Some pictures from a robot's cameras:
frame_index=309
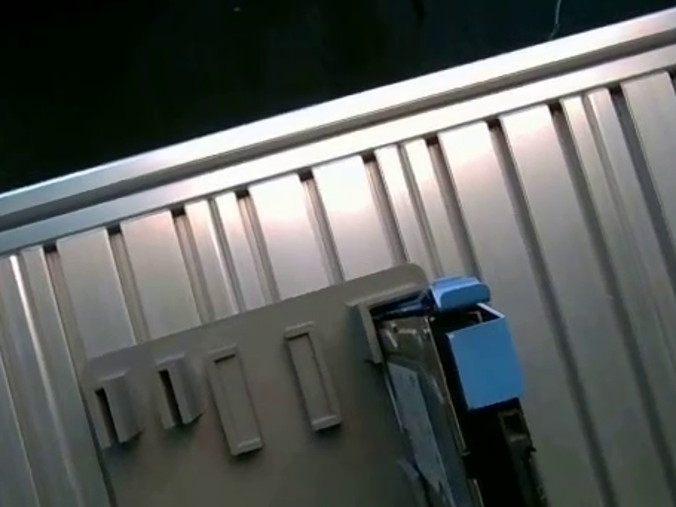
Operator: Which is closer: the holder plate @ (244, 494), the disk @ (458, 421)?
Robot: The disk
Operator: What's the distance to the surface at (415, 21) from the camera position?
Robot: 47.3 inches
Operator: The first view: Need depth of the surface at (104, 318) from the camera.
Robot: 13.3 inches
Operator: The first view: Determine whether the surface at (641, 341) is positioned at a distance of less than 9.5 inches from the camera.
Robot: No
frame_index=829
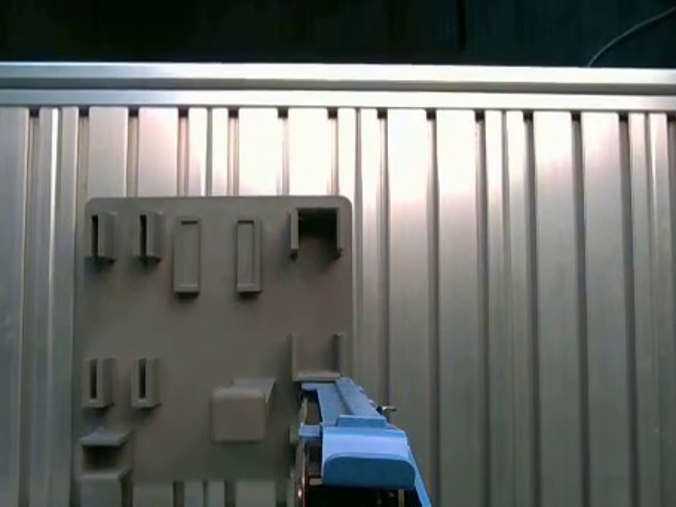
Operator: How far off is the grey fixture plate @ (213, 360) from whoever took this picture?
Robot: 17.3 inches
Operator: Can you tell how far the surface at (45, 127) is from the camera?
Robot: 18.1 inches
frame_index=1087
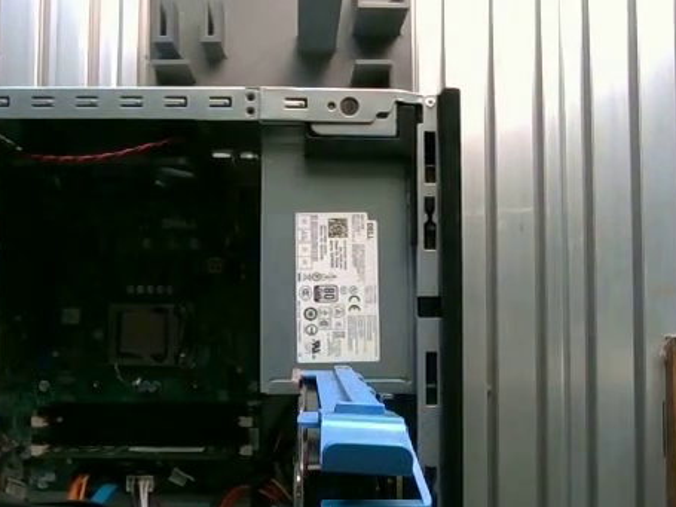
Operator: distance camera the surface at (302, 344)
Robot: 11.8 inches
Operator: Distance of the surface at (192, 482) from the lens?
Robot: 16.1 inches
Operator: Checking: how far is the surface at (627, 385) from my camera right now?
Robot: 18.4 inches
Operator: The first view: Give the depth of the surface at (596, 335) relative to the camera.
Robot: 13.9 inches
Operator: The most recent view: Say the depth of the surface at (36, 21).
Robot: 18.5 inches
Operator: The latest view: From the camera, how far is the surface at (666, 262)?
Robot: 18.9 inches
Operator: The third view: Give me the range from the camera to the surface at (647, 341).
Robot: 18.6 inches
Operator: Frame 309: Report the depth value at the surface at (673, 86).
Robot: 14.8 inches
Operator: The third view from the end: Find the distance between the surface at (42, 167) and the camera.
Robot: 44.7 inches
